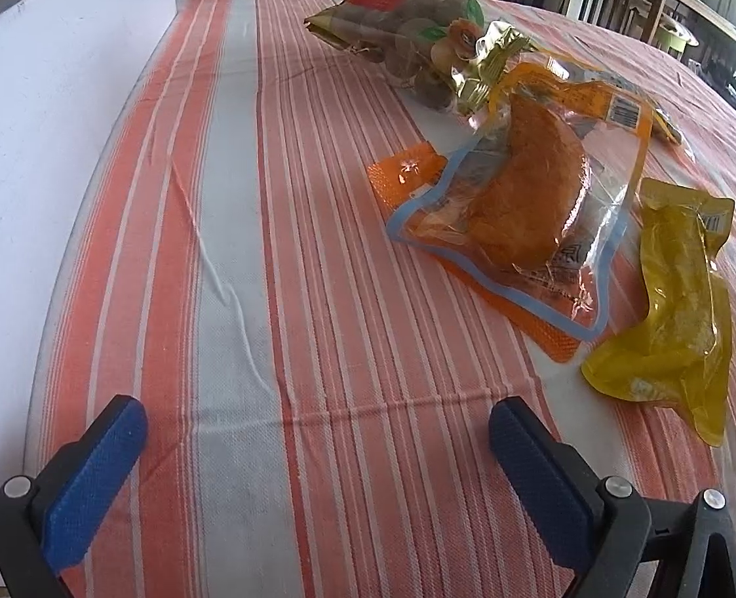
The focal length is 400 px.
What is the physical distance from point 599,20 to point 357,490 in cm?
249.7

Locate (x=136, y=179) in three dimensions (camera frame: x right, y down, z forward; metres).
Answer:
(-0.110, -0.057, 0.166)

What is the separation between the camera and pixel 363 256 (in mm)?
151

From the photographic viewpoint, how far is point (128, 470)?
0.294 ft

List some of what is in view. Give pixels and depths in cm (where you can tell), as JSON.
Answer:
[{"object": "yellow packet", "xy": [670, 304]}, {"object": "orange packet", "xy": [407, 170], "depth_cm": 16.5}]

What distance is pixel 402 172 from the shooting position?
164 millimetres

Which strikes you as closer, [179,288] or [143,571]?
[143,571]

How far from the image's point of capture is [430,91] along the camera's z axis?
0.677 ft

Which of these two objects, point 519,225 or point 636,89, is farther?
point 636,89

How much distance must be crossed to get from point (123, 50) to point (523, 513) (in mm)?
320

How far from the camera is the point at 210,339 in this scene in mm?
126

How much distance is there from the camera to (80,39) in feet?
0.441

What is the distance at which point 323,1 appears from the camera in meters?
0.341

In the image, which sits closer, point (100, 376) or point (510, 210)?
point (100, 376)

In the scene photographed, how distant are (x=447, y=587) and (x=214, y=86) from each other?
27.8 centimetres

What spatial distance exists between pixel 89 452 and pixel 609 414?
160mm

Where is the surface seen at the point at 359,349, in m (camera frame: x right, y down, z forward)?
(-0.003, 0.016, 0.130)

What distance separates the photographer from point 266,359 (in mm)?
125
